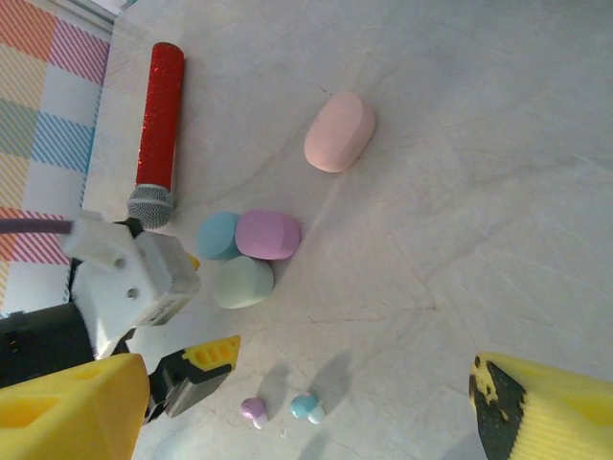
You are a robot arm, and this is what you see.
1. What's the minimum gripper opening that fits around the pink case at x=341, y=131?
0.043 m
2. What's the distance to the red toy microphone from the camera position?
0.411 m
